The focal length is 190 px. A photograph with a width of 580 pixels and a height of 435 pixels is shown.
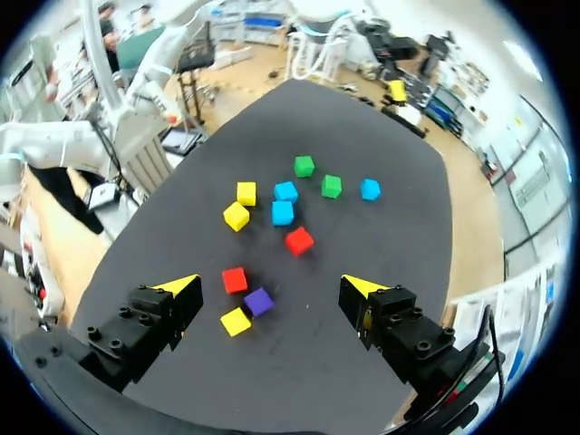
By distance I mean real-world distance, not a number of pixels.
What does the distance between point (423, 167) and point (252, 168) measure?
502 mm

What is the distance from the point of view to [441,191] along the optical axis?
414 mm

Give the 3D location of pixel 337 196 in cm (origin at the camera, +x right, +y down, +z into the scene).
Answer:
(11.6, -3.0, 36.3)

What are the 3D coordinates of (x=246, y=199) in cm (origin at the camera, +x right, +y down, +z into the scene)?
(-5.3, -1.9, 31.3)

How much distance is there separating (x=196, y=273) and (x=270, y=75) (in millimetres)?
2615

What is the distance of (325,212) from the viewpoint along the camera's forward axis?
34.3 centimetres

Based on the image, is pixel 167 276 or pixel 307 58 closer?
pixel 167 276

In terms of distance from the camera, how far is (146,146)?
0.492 m

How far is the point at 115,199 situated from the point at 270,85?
6.650 ft

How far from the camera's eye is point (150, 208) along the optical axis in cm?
31.2

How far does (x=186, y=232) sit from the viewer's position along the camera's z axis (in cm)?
30.0

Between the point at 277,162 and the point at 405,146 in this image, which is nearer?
the point at 277,162

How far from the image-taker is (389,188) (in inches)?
15.28

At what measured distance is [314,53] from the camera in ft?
6.786

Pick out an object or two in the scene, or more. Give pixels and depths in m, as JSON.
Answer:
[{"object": "purple cube", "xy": [258, 302], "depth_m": 0.234}]

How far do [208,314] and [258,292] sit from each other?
0.090 metres

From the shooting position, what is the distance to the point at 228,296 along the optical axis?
260 millimetres

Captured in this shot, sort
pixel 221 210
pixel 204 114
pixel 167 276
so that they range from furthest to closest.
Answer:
pixel 204 114, pixel 221 210, pixel 167 276
